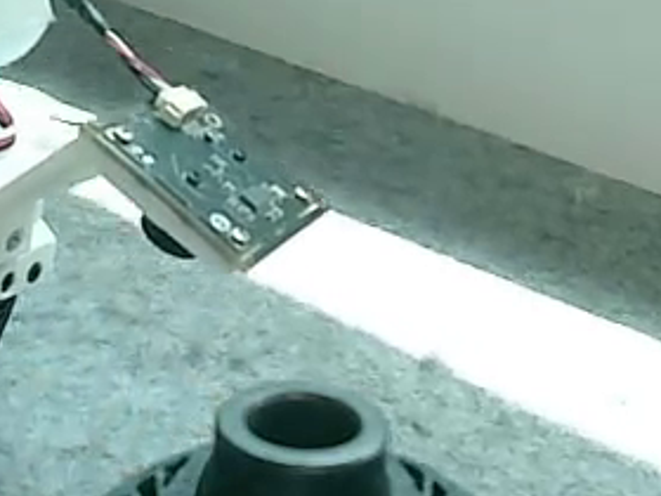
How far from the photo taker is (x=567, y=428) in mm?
332

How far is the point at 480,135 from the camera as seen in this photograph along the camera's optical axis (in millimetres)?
497

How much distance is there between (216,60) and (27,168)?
321 mm

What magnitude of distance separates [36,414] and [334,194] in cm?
16.9

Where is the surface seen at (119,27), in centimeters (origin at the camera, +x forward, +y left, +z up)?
(53.9, 10.6, 11.0)

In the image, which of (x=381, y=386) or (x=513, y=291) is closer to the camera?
(x=381, y=386)

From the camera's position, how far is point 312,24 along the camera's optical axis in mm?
522

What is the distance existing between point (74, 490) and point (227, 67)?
0.927 ft

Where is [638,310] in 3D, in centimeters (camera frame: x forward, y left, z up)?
(39.3, -11.4, -2.3)

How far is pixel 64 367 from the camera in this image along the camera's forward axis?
0.322 meters

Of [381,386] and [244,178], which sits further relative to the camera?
[381,386]

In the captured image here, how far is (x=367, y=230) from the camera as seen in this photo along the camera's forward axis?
413mm

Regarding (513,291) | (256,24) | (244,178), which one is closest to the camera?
(244,178)

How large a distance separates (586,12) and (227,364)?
233 millimetres

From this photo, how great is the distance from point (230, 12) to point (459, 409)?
0.936 ft

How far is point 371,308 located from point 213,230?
19.1cm

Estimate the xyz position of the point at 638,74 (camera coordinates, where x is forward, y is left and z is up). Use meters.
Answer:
(0.457, -0.132, 0.074)

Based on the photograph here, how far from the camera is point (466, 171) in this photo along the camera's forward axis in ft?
1.525

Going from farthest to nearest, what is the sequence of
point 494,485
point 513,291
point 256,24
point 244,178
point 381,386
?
point 256,24
point 513,291
point 381,386
point 494,485
point 244,178

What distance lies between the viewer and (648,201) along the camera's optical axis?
0.466 m

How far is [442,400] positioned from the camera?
33.5 cm

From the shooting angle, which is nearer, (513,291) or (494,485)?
(494,485)

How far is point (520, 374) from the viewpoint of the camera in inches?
13.82
